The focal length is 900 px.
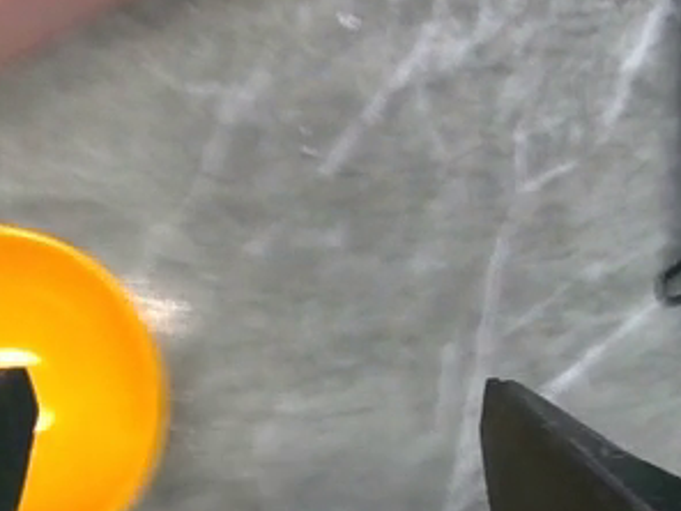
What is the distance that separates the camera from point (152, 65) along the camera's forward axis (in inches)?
14.11

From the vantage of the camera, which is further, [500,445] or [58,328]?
[58,328]

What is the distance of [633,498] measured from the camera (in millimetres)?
94

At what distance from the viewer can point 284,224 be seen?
1.178 ft

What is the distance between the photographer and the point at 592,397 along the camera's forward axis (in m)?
0.374

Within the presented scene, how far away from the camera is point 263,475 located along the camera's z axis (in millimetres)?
342

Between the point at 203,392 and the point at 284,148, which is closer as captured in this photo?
the point at 203,392

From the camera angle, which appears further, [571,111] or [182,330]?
[571,111]

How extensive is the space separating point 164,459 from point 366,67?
0.177m

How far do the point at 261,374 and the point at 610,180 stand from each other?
6.71 inches

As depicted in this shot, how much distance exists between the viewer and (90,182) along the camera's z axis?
346 mm

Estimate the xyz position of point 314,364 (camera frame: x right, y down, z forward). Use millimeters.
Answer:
(-11, 43, 353)

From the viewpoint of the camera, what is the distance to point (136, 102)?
35.5 cm

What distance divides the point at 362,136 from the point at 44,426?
0.552ft

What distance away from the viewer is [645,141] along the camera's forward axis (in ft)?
1.303

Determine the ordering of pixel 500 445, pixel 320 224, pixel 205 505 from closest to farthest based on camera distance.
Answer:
pixel 500 445, pixel 205 505, pixel 320 224

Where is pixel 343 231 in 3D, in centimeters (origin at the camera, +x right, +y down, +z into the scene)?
(0.1, -0.9, 36.4)

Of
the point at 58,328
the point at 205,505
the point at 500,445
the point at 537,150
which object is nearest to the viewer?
the point at 500,445

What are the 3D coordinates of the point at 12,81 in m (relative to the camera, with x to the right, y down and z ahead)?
(-0.128, -0.067, 0.346)

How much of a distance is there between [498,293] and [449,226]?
0.111ft

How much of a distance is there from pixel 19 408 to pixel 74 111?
0.228 m

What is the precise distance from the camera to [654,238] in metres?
0.391

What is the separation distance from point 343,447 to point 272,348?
4.8 cm
